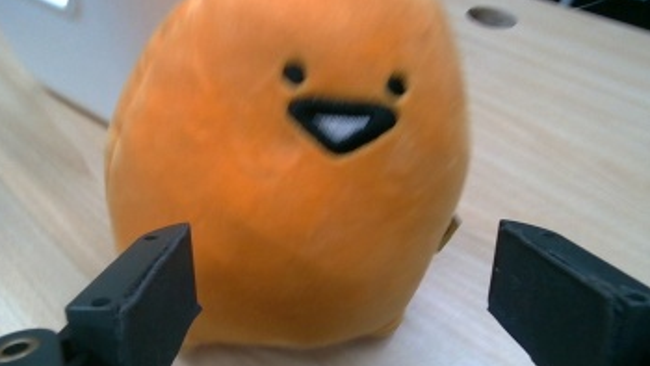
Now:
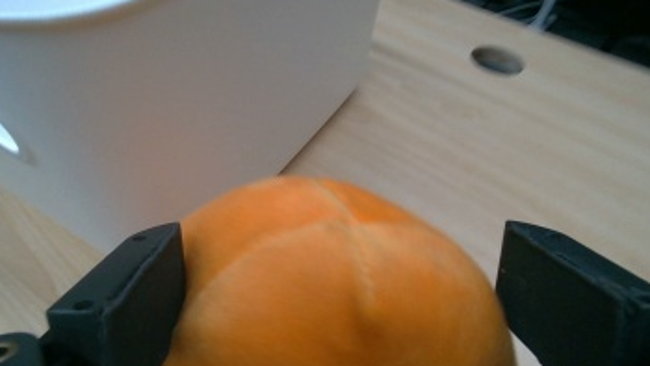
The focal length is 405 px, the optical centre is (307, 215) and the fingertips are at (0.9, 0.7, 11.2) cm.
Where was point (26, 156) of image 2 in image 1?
[73, 8]
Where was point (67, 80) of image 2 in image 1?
out of view
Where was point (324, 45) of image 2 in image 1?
out of view
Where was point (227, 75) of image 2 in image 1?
out of view
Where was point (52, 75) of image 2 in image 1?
out of view
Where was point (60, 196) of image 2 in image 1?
[96, 65]
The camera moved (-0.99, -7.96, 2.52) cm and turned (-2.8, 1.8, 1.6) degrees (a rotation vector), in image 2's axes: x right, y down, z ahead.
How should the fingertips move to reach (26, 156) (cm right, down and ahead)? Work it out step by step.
Match in image 1: (73, 8)
Lens distortion: small
Without the rotation = (73, 8) rotated by (2.8, -1.8, -1.6) degrees = (43, -15)
Shift in y = -15 − 156 = -171 px
Pixels from centre = -15 − 215 = -230 px
Depth = (focal length × move down − pixels from centre × move ahead) / shift = (405 × (-7.96) − (-230) × 2.52) / (-171) = (-3223.8 − (-579.6)) / (-171) = -2644.2 / (-171) = 15.5 cm
Right of the camera = (x − centre x) × depth / focal length = (26 − 307) × 15.5 / 405 = -10.8 cm
Down from the camera = (y − centre y) × depth / focal length = (156 − 215) × 15.5 / 405 = -2.3 cm
From the fingertips = (right, down, depth) − fingertips = (-10.8, -2.3, 15.5) − (0.9, 0.7, 11.2) = (-11.7, -3.0, 4.3) cm
Would closing now pinch that exact spot? no
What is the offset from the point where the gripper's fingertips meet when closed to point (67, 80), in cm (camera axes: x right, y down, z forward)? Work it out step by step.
Match in image 1: out of view, so can't triangulate
Estimated depth ≈ 12.1 cm
Right of the camera = (x − centre x) × depth / focal length = (67 − 307) × 12.1 / 405 = -7.2 cm
Down from the camera = (y − centre y) × depth / focal length = (80 − 215) × 12.1 / 405 = -4.0 cm
From the fingertips = (right, down, depth) − fingertips = (-7.2, -4.0, 12.1) − (0.9, 0.7, 11.2) = (-8.1, -4.7, 0.9) cm
Would closing now pinch that exact spot? no
